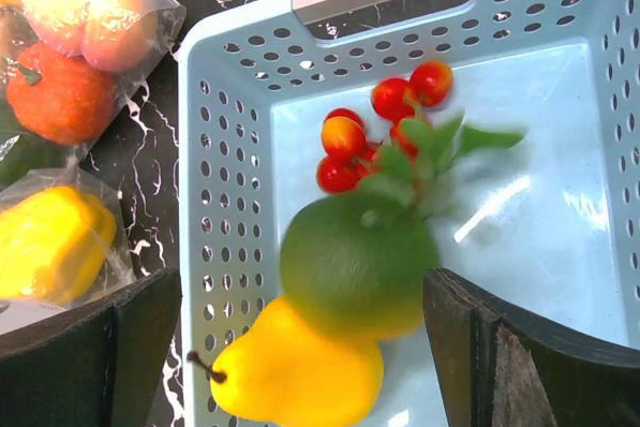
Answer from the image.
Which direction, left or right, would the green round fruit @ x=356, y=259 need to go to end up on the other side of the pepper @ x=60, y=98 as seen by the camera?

Left

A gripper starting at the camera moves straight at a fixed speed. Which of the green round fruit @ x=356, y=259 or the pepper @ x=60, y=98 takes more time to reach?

The pepper

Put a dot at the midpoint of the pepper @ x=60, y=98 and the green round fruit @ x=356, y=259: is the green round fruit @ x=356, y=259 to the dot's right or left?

Right

